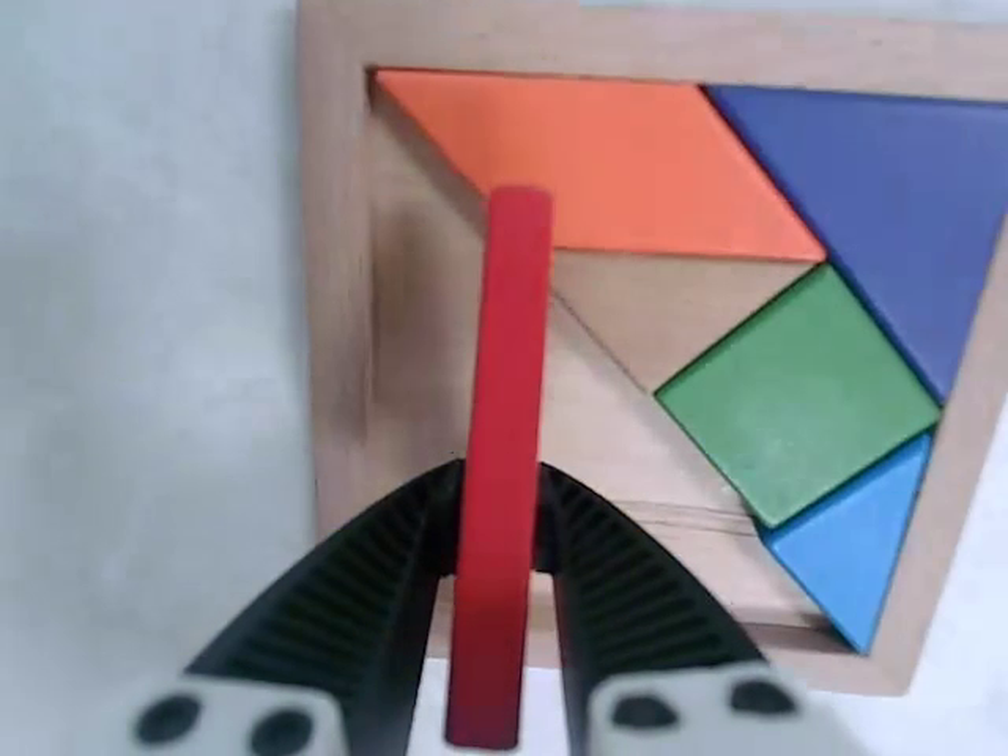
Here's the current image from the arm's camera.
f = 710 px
gripper opening for the green square (meters): 0.03
the dark blue triangle at (892, 189) vs the light blue triangle at (851, 537) farther: light blue triangle
the orange parallelogram at (615, 150) → the dark blue triangle at (892, 189) length (meters): 0.04
est. distance the square wooden tray at (334, 284) to the green square at (800, 394) (meters): 0.08
